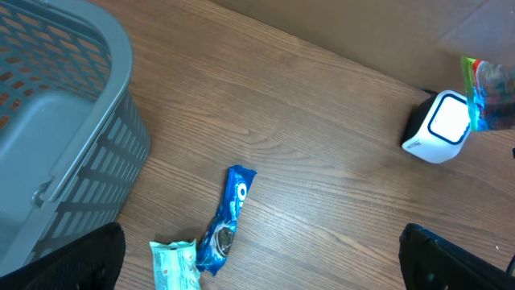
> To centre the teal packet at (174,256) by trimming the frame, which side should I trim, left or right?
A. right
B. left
A
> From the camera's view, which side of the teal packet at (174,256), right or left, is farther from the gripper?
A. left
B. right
A
